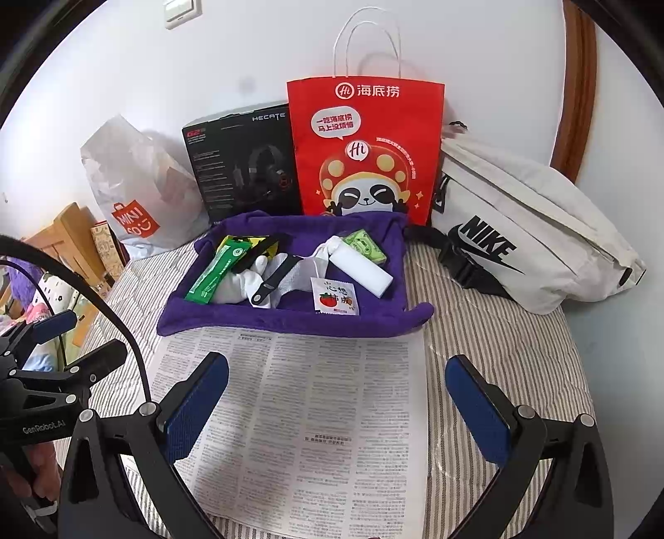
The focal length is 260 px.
Q1. Is point (133, 205) more distant from the camera than 18 centimeters? (Y/N)
A1. Y

Q2. Under 21 centimeters from the camera, point (289, 304)? (Y/N)
A2. N

Q3. Need depth of point (184, 174) from the camera. (in cm) Leave out the unit.
A3. 42.1

Q4. Tell me which of point (128, 268) and point (250, 480) sits nearer to the lens.
A4. point (250, 480)

Q5. Say whether point (362, 469) is located less than 30 centimeters from the camera that shot this. (Y/N)
A5. Y

